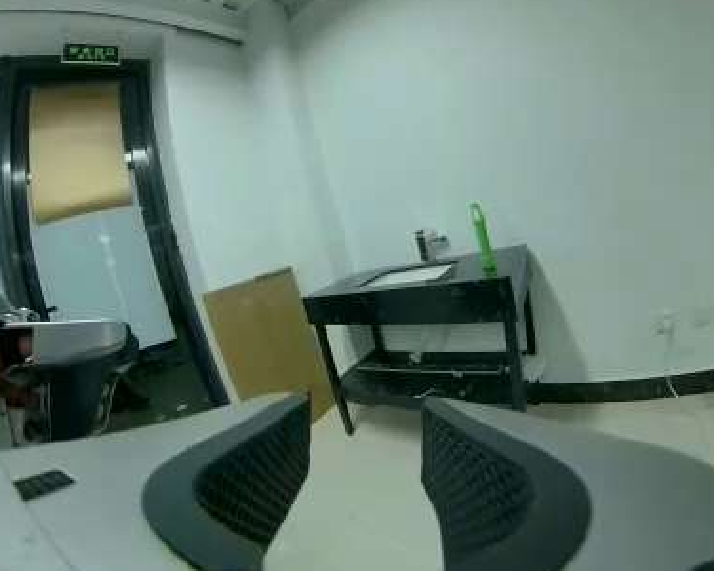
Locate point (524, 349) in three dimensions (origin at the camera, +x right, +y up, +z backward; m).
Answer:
(0.801, -0.320, -1.257)

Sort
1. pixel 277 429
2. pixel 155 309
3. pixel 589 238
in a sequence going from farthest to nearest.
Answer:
pixel 155 309 → pixel 589 238 → pixel 277 429

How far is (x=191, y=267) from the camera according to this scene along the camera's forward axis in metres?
1.500

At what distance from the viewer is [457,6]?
945mm

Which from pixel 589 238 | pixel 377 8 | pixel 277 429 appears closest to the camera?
pixel 277 429

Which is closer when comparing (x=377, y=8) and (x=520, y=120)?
(x=520, y=120)

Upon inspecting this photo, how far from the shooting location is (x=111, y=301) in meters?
1.318

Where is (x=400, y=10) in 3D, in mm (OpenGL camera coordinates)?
(215, 1427, -1105)

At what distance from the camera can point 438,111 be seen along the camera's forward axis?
47.08 inches

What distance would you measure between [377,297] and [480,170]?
0.749m

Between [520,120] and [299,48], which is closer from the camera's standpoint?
[520,120]

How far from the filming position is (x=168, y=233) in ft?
5.005

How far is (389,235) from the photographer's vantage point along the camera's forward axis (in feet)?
5.194

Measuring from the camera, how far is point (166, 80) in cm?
124.9

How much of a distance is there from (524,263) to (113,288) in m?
1.996

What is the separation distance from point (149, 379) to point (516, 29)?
262.1 cm

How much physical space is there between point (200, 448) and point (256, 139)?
2.026 meters

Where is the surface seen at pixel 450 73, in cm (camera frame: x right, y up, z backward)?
(43.3, 99.1, -109.8)

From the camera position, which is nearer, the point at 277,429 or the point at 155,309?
the point at 277,429

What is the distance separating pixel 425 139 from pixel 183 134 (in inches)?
52.13

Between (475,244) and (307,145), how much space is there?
1.125 m

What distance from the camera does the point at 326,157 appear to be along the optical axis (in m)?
1.679

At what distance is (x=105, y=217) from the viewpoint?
4.266 feet
